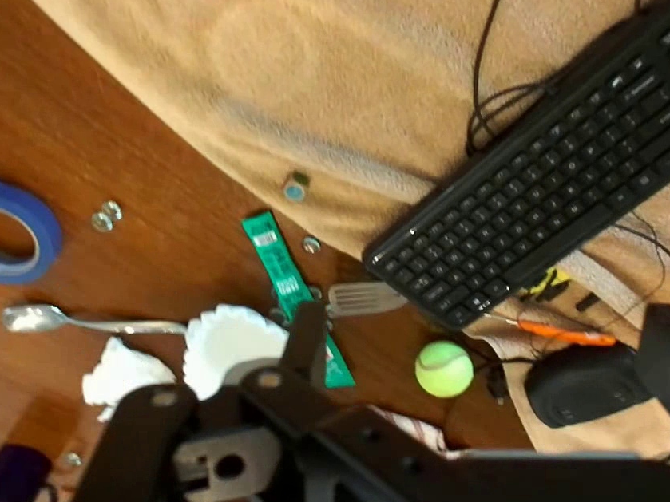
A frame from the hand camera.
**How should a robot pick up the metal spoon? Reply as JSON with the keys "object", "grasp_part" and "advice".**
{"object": "metal spoon", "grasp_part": "handle", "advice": "Close the jaws across the thin handle and lift gently, as smooth metal can slip."}

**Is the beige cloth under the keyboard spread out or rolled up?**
Spread out, with some wrinkles

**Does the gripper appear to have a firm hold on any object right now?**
No, the gripper doesn't appear to be holding anything, though it blocks part of the view.

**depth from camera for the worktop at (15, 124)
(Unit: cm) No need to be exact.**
57 cm

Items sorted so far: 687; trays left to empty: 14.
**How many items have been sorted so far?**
So far, 687 items have been sorted.

